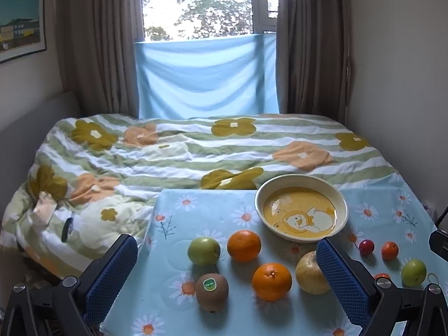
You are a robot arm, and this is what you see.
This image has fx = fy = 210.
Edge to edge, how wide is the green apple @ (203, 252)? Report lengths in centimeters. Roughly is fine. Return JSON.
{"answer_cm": 5}
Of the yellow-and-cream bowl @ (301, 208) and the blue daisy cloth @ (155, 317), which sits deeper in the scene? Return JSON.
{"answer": "yellow-and-cream bowl"}
